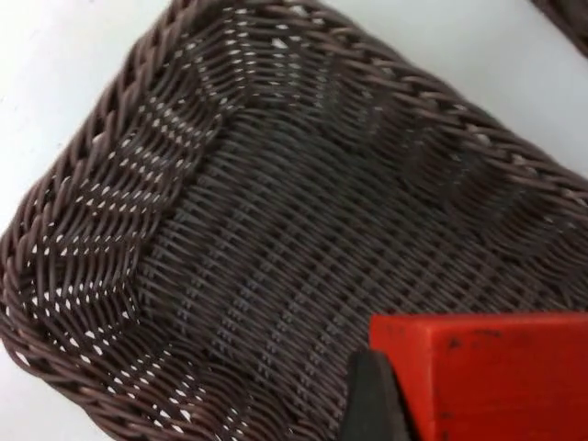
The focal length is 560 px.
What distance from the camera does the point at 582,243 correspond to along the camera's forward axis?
23.1cm

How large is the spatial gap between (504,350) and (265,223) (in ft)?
0.646

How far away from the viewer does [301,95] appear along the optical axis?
0.869 ft

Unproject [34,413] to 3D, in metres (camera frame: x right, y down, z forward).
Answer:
(-0.130, 0.089, 0.284)

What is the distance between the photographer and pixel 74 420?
283 millimetres

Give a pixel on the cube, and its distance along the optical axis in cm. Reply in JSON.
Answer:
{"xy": [497, 377], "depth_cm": 8.1}

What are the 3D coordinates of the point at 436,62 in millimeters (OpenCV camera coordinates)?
(73, -89, 287)

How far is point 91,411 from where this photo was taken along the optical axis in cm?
22.3

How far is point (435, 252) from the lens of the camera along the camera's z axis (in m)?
0.269

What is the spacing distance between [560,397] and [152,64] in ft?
0.646

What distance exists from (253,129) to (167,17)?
6.5 centimetres

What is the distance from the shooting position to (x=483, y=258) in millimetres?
269

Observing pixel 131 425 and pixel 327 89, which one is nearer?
pixel 131 425

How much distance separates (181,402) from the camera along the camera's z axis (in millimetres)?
241

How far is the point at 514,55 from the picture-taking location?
287 mm

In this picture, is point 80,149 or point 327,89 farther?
point 327,89

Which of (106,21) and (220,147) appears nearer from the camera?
(220,147)

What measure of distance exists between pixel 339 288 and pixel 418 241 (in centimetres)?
4.4
